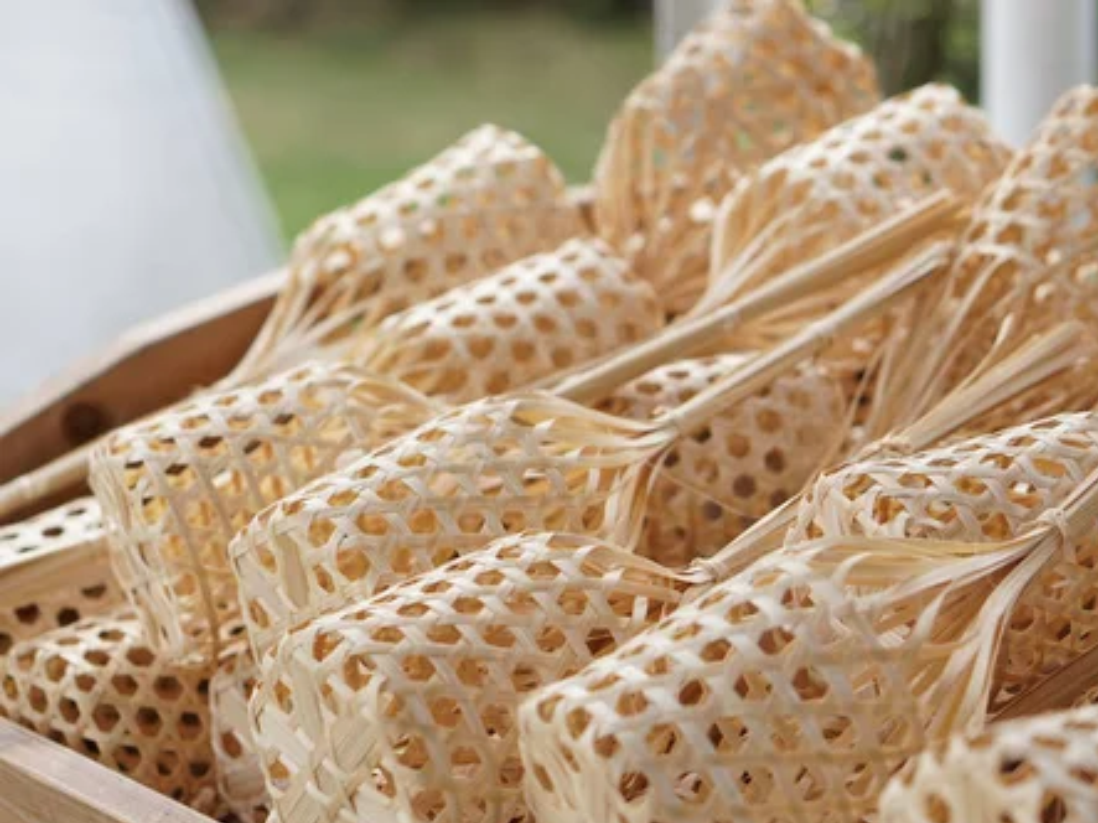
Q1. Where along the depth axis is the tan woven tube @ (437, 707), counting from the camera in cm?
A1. 101.0

